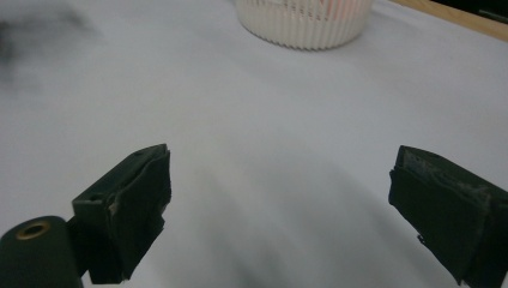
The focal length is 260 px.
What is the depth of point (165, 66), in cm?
25.1
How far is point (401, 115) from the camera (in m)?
0.204
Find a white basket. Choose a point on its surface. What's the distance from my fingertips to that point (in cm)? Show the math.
Where the fingertips would meet: pixel (274, 158), depth ~ 11.2 cm
White basket: pixel (303, 24), depth ~ 24.2 cm
Ahead = object depth - fingertip depth = 24.2 - 11.2 = 13.0 cm
Right of the fingertips ~ 3.8 cm
Down from the fingertips ~ -11.7 cm
Straight-line distance = sqrt(ahead**2 + right**2 + down**2) = sqrt(13.0**2 + 3.8**2 + (-11.7)**2) = 17.9 cm
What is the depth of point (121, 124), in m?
0.202
